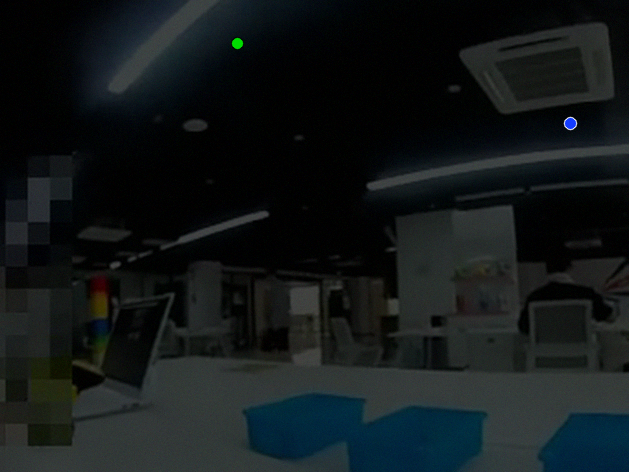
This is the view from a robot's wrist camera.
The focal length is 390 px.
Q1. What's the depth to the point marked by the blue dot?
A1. 2.76 m

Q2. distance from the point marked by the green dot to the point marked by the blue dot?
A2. 2.70 m

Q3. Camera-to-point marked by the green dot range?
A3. 2.36 m

